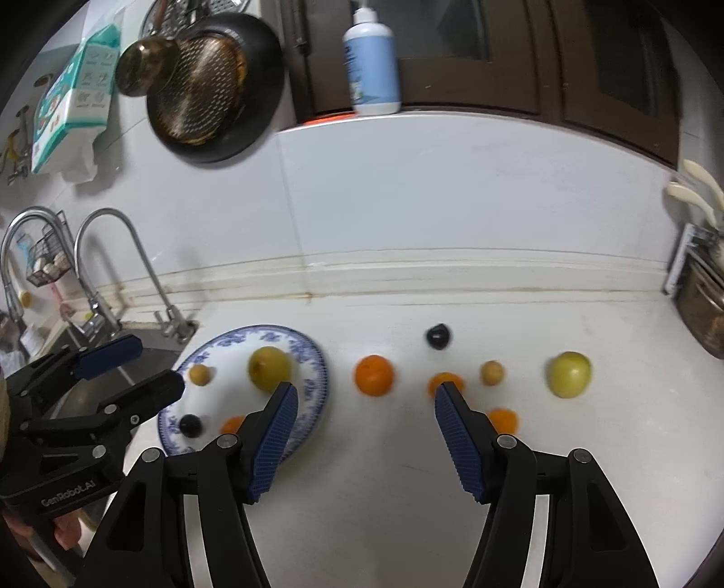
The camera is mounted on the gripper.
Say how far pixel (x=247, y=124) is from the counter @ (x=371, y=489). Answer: 402 mm.
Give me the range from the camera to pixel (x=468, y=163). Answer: 292 mm.
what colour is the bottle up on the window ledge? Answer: it's light blue with a white top.
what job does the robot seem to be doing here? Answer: it looks like it's moving fruit between the counter and the plate.
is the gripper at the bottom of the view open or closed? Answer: it's open, with its two fingers spread wide apart.
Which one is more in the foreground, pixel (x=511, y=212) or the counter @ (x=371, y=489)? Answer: The counter @ (x=371, y=489).
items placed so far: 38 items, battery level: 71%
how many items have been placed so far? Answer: 38 items
